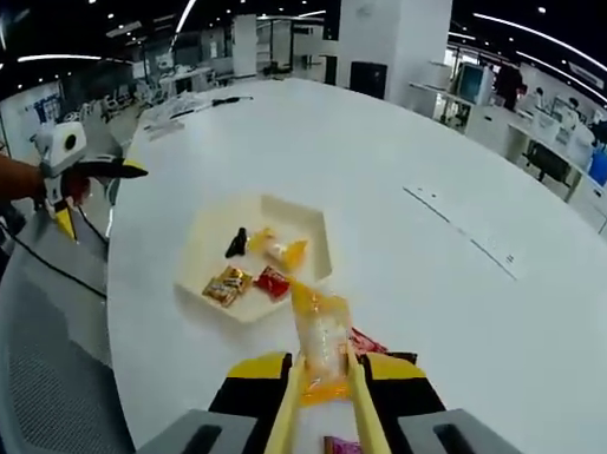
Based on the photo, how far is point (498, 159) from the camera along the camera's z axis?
0.675 m

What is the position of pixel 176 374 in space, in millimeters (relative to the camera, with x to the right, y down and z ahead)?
(-147, 158, 216)

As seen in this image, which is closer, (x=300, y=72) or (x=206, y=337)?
(x=206, y=337)

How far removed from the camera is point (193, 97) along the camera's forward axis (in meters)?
1.184

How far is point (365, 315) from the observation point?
273mm

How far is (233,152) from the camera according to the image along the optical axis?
24.36 inches

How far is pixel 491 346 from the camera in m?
0.220

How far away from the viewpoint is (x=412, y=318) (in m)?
0.265

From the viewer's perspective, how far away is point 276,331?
0.855 feet

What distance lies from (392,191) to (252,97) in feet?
3.337

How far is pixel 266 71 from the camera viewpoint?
5.496 m

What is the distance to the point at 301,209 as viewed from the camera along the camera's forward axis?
375mm

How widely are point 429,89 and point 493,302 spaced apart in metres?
2.516

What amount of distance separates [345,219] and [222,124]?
0.665 metres

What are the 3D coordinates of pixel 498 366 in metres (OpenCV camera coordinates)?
(0.235, 0.167, 0.197)

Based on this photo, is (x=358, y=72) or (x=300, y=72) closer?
(x=358, y=72)

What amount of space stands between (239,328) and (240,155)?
0.459m

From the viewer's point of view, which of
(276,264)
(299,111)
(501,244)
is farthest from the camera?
(299,111)

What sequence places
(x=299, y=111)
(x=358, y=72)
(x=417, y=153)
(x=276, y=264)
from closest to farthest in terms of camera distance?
(x=276, y=264) < (x=417, y=153) < (x=299, y=111) < (x=358, y=72)

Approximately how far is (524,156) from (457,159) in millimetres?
2642

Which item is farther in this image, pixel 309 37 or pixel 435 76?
pixel 309 37

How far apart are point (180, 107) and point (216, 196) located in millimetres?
921

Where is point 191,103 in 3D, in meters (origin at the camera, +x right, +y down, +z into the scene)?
(-0.597, -0.655, 1.106)
